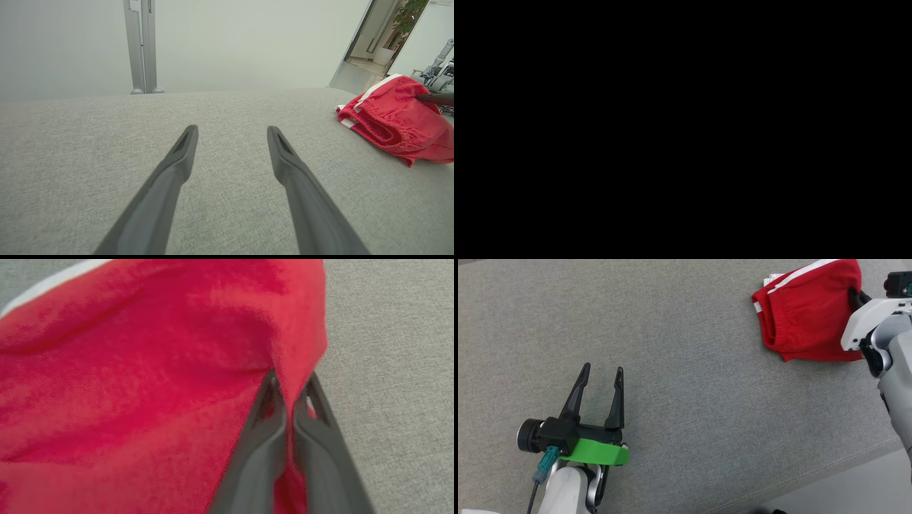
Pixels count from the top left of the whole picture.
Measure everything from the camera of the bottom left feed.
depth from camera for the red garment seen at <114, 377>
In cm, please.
Around 17.4 centimeters.
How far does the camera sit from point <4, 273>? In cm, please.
Approximately 21.1 centimeters.
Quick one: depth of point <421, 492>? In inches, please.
Looks like 6.4 inches.
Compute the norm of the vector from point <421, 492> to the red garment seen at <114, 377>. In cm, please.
Estimated: 16.3 centimeters.
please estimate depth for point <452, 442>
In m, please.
Maybe 0.173 meters.
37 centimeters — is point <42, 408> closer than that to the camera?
Yep
